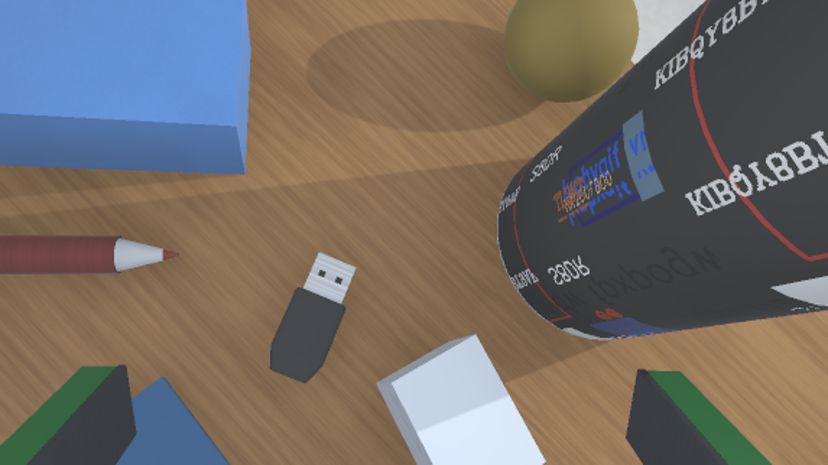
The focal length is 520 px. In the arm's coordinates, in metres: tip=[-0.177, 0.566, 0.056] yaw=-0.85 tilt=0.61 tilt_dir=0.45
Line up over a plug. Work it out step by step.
Plug: at (311, 319)
Where the gripper would land, going straight down: (354, 396)
Gap right in the image ~ -0.013 m
Gap up in the image ~ 0.021 m
Image right, in the arm's axes = (cos(yaw), sin(yaw)) = (cos(-0.85), sin(-0.85)) = (0.660, -0.751)
Image up, in the arm's axes = (-sin(yaw), cos(yaw)) = (0.751, 0.660)
Move = gap right * image right + gap up * image up = -0.013 * (0.660, -0.751) + 0.021 * (0.751, 0.660) = (0.007, 0.024) m
Target = tip + move = (-0.177, 0.566) + (0.007, 0.024) = (-0.170, 0.590) m
Length of the move = sqrt(0.007**2 + 0.024**2) = 0.025 m
Lined up already (within 0.02 m)? 0.025 >= 0.02, so no
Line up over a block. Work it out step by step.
Block: at (460, 425)
Where the gripper would land, going straight down: (354, 396)
Gap right in the image ~ 0.024 m
Gap up in the image ~ -0.006 m
Image right, in the arm's axes = (cos(yaw), sin(yaw)) = (cos(-0.85), sin(-0.85)) = (0.660, -0.751)
Image up, in the arm's axes = (-sin(yaw), cos(yaw)) = (0.751, 0.660)
Move = gap right * image right + gap up * image up = 0.024 * (0.660, -0.751) + (-0.006) * (0.751, 0.660) = (0.011, -0.022) m
Target = tip + move = (-0.177, 0.566) + (0.011, -0.022) = (-0.166, 0.544) m
Length of the move = sqrt(0.011**2 + (-0.022)**2) = 0.025 m
Lined up already (within 0.02 m)? 0.025 >= 0.02, so no
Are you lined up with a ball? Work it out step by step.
Ball: at (571, 35)
Where the gripper would land, going straight down: (354, 396)
Gap right in the image ~ 0.058 m
Gap up in the image ~ 0.104 m
Image right, in the arm's axes = (cos(yaw), sin(yaw)) = (cos(-0.85), sin(-0.85)) = (0.660, -0.751)
Image up, in the arm's axes = (-sin(yaw), cos(yaw)) = (0.751, 0.660)
Move = gap right * image right + gap up * image up = 0.058 * (0.660, -0.751) + 0.104 * (0.751, 0.660) = (0.116, 0.025) m
Target = tip + move = (-0.177, 0.566) + (0.116, 0.025) = (-0.061, 0.591) m
Length of the move = sqrt(0.116**2 + 0.025**2) = 0.119 m
Lined up (within 0.02 m)? 0.119 >= 0.02, so no
